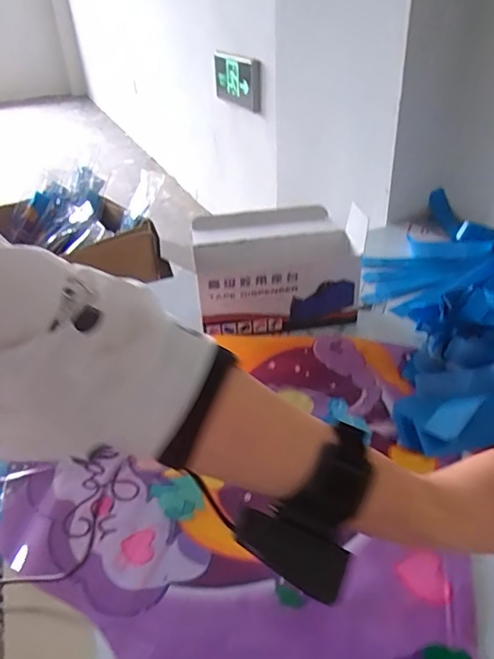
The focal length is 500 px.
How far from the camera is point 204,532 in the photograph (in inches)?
17.35

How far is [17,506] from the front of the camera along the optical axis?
472mm

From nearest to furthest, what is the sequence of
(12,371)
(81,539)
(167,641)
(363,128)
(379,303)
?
(12,371) → (167,641) → (81,539) → (379,303) → (363,128)

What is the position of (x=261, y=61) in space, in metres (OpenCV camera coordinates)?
(0.045, -0.838, 1.572)

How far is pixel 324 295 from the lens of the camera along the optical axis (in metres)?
0.656

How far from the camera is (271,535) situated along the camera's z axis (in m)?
0.302

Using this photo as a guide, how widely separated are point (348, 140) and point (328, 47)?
0.235 m

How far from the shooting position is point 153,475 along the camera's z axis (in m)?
0.496

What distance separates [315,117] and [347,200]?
25.5cm

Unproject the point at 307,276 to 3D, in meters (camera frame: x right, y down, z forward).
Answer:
(0.077, -0.067, 0.641)

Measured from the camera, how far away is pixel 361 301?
0.741m

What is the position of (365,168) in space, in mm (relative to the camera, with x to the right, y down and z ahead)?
(323, -439, 1371)

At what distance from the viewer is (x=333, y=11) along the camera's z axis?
120.2 centimetres

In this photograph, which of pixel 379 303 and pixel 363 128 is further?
pixel 363 128

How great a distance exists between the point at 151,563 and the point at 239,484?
0.167 metres

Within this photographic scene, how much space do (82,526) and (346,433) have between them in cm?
27.6

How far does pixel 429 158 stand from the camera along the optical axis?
1.637 metres

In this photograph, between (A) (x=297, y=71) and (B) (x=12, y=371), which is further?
(A) (x=297, y=71)

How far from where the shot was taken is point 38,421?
26.2 cm

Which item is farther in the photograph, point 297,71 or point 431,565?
point 297,71

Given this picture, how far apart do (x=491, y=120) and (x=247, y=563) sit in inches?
52.55

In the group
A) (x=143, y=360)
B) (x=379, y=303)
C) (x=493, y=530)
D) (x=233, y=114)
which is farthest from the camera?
(x=233, y=114)

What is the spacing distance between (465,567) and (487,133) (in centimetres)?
130.4
